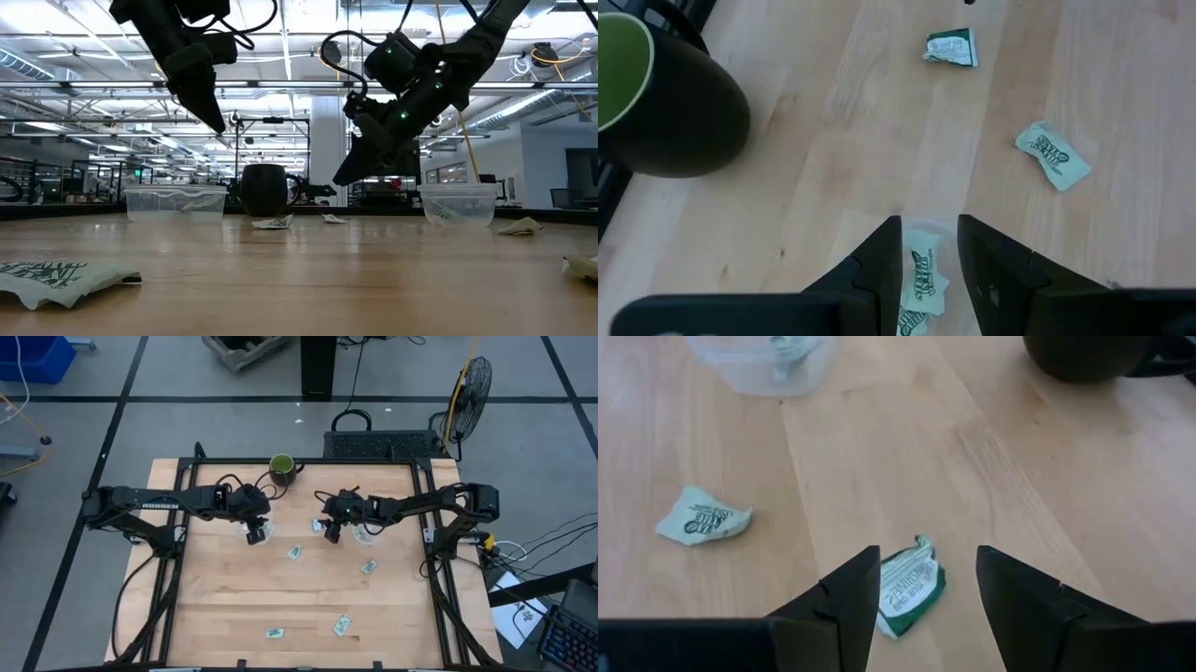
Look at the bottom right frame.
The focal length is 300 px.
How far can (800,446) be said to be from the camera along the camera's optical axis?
0.210 m

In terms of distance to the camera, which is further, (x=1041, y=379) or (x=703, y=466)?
(x=1041, y=379)

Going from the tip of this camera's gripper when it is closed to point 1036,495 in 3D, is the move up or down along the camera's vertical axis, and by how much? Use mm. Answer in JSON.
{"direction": "up", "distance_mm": 25}

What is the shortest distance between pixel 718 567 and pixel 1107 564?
0.217 m

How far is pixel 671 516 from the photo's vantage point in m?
0.185

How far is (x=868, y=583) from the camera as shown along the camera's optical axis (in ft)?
0.268

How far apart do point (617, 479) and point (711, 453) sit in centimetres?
6.2

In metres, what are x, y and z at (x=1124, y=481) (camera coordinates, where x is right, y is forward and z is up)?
(0.143, 0.190, 0.016)

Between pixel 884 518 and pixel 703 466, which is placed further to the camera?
pixel 703 466

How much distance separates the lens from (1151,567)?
0.535 ft

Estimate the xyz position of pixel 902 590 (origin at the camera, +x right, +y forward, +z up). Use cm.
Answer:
(0.2, 15.7, -4.4)

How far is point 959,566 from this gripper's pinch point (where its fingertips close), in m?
0.063

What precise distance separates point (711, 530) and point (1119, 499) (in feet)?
0.815

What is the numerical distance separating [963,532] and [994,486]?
0.126 feet

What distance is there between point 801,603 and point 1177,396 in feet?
0.972

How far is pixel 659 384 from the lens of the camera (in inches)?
9.68

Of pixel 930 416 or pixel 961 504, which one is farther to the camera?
pixel 930 416

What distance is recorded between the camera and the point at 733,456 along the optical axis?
0.208 m

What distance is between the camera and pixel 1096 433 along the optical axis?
209 mm

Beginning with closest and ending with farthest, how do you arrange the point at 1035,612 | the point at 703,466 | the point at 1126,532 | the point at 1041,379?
the point at 1035,612 < the point at 1126,532 < the point at 703,466 < the point at 1041,379

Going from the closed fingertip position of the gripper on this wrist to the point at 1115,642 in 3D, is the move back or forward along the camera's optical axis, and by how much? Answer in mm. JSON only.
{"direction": "back", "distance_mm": 62}

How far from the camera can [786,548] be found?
17.4cm

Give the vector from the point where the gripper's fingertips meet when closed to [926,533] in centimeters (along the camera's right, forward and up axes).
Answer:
(0.6, 6.7, 0.2)

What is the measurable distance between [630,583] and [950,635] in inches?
6.98

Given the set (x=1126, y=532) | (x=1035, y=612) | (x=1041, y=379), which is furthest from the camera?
(x=1041, y=379)

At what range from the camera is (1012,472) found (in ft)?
0.640

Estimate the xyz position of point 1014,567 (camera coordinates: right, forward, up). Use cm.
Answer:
(3.2, 8.4, -1.7)
